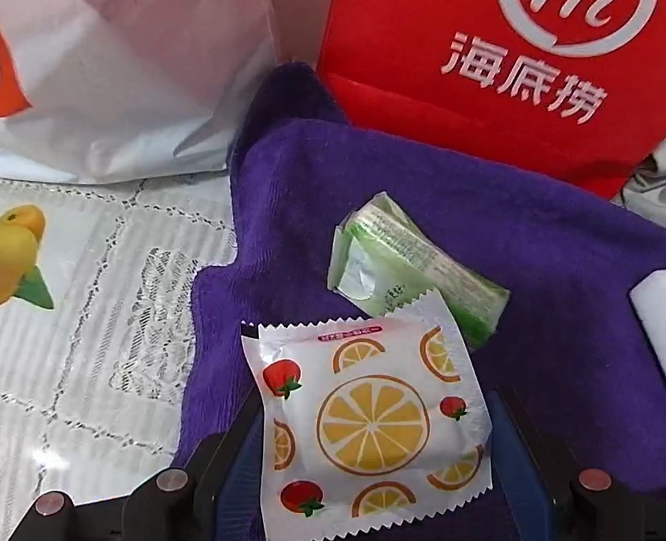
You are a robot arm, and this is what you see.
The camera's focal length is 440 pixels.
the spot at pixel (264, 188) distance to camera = 207 millimeters.
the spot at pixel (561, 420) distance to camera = 203 millimeters.
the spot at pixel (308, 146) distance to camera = 224 millimeters.
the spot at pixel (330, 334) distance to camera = 120 millimeters.
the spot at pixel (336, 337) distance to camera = 119 millimeters.
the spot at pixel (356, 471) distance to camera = 98 millimeters.
